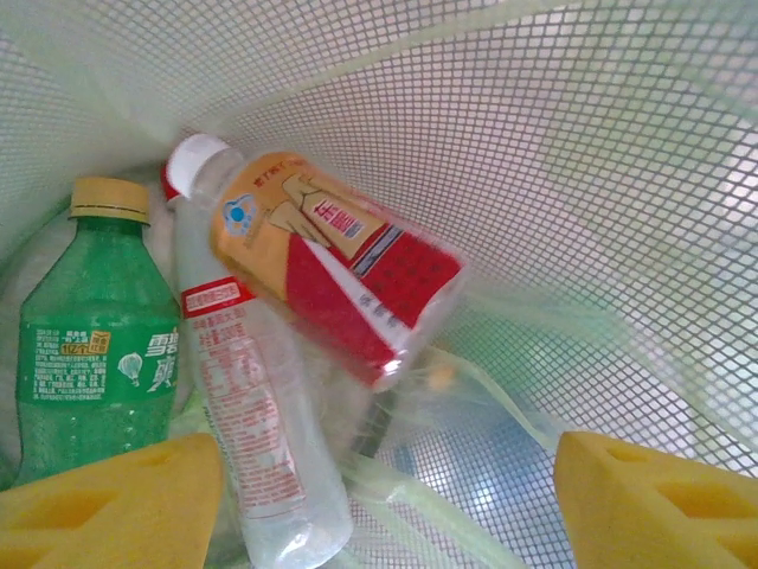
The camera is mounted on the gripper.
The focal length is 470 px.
Only counting the approach direction, the orange-red labelled bottle @ (332,267) is forward of the fingertip plane by 0.079 m.
From the hand's current position, the green bottle @ (95,345) is to the left.
Aligning the TCP with the orange-red labelled bottle @ (332,267) requires a shift to the left.
From where the picture was taken, the green bottle @ (95,345) is about 0.179 m away.
